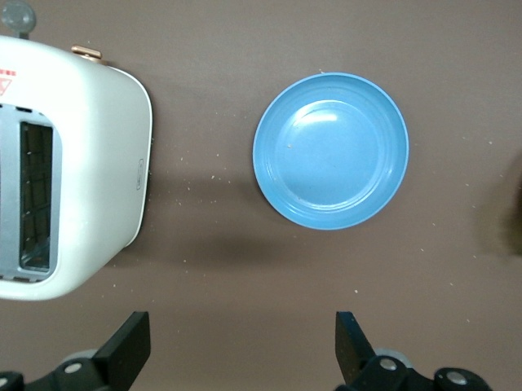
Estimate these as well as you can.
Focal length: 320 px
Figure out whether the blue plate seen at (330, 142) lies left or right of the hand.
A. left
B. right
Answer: B
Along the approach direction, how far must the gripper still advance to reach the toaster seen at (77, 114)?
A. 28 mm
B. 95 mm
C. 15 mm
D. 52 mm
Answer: B
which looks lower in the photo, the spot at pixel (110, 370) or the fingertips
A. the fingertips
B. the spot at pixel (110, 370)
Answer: B
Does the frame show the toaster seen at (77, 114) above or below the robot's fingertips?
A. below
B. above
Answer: B
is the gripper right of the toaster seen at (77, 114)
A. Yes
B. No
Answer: A
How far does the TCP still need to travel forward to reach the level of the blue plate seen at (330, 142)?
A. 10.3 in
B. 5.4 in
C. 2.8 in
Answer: A
